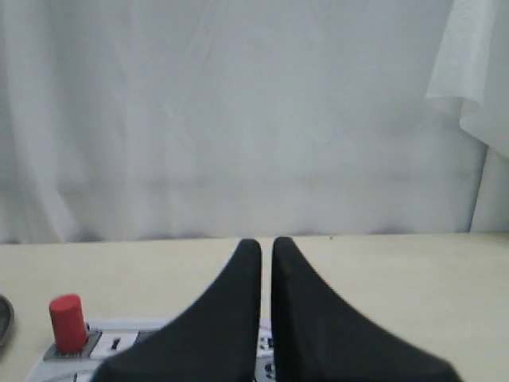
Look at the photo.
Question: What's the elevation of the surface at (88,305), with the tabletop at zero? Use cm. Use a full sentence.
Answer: Measured up from the tabletop, the surface at (88,305) is at 0.0 cm.

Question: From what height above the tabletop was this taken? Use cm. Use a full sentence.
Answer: The camera is 31.8 cm above the tabletop.

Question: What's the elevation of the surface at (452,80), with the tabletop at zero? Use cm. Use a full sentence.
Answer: Relative to the tabletop, the height of the surface at (452,80) is 28.9 cm.

